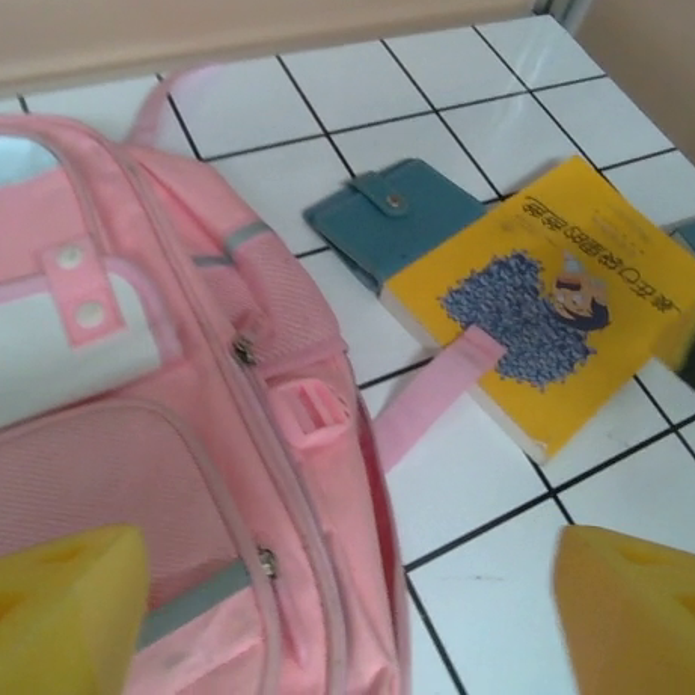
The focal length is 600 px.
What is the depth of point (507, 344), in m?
0.364
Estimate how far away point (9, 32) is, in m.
0.419
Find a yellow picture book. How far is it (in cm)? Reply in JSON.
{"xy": [576, 284], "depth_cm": 39.8}
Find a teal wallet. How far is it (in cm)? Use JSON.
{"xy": [392, 213], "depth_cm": 39.6}
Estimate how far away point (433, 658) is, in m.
0.283
